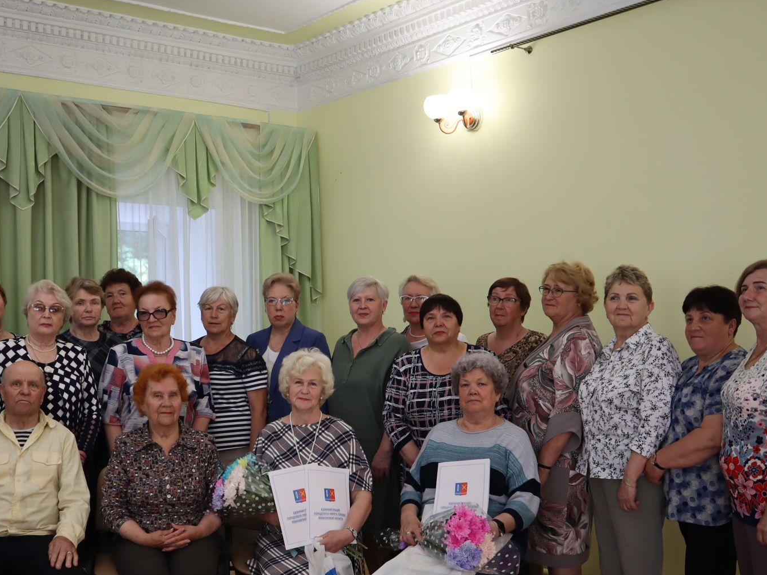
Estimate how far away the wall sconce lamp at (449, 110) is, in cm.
545.3
